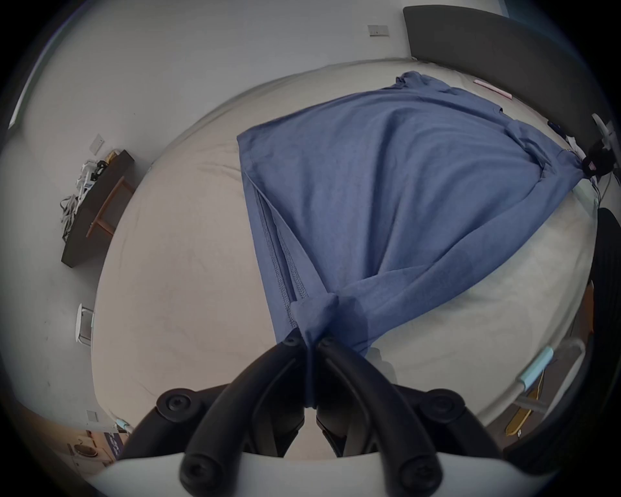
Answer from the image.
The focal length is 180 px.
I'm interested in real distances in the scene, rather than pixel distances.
<question>need distance the point at <367, 320> to the point at <267, 222></question>
<answer>Roughly 0.146 m in a straight line.</answer>
<question>How much farther than the point at <367, 320> is the point at <267, 222> from the camera?</question>
<answer>0.084 m behind.</answer>
<question>which one closer to camera, the point at <183, 164> or the point at <156, 305>?</question>
<answer>The point at <156, 305> is closer.</answer>
